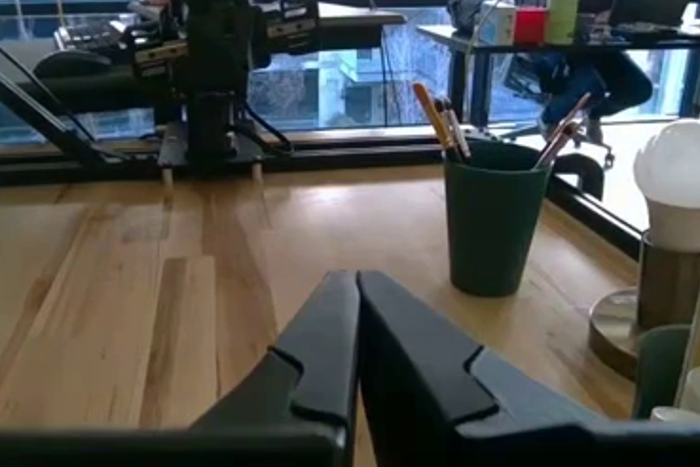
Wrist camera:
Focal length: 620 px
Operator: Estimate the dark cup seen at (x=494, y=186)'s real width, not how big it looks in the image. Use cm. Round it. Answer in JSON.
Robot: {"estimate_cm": 6}
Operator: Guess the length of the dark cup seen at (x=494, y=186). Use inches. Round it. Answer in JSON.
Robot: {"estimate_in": 5}
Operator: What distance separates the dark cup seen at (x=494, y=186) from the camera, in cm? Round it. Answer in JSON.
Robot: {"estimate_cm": 44}
